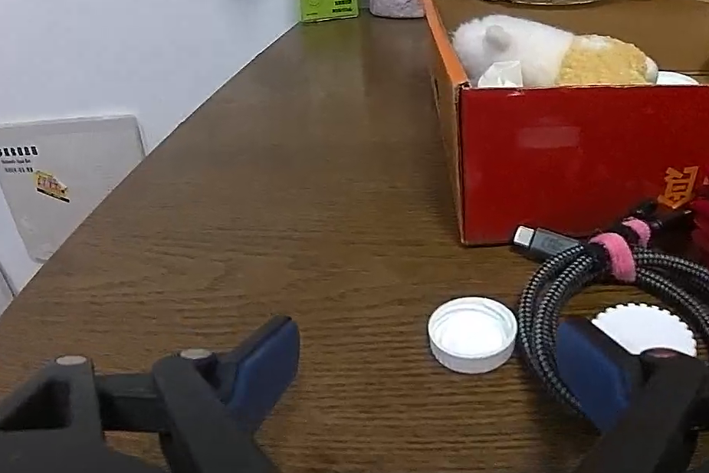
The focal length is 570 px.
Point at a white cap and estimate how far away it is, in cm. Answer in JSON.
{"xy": [472, 333], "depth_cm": 19.3}
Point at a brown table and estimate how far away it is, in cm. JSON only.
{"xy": [280, 207], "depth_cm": 28.9}
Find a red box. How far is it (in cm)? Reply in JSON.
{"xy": [664, 153], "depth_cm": 22.6}
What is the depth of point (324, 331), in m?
0.207
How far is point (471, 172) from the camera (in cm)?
22.7
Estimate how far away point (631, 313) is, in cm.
18.1
